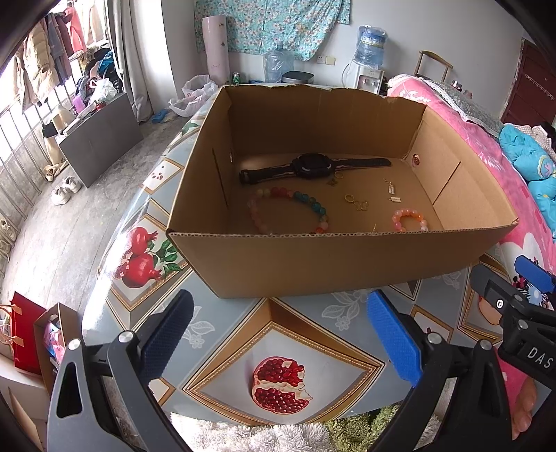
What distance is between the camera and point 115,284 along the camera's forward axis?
19.1cm

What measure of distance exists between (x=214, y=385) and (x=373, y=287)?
0.174 meters

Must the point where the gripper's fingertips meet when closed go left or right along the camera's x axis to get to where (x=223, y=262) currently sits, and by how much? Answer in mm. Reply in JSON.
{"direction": "left", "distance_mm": 32}

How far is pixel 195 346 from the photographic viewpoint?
0.539 ft

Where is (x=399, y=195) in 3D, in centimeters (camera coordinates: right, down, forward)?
(17.1, -5.5, 26.3)

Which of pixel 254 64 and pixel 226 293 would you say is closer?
pixel 226 293

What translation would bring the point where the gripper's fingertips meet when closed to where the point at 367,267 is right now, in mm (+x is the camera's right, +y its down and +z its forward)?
(63, -11, 10)

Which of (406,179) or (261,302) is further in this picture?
(406,179)

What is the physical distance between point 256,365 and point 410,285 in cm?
17.5

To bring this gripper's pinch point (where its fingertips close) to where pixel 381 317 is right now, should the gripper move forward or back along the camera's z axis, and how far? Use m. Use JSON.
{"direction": "back", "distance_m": 0.042}

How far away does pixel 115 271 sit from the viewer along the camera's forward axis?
20.0 centimetres

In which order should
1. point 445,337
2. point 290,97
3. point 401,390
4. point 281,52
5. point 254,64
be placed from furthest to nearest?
point 254,64, point 281,52, point 290,97, point 445,337, point 401,390

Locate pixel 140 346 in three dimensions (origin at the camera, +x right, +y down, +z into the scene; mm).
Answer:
(-49, 40, 57)

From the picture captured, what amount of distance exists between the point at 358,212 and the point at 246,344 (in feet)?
0.625

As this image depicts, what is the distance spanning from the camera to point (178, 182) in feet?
0.902

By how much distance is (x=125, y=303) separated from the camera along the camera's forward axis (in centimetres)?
18.1

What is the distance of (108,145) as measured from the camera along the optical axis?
3.152ft

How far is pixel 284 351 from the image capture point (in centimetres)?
16.4

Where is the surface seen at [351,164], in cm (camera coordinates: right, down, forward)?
(10.7, -10.2, 28.7)

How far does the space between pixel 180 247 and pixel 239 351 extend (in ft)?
0.363

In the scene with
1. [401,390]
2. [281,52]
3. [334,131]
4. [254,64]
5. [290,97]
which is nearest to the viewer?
[401,390]

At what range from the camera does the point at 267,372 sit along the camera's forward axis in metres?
0.154

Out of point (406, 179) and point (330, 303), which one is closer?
point (330, 303)

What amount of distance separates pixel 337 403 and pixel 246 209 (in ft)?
0.734

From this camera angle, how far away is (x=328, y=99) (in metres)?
0.232

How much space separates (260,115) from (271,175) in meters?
0.083

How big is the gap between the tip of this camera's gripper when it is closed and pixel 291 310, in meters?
0.066
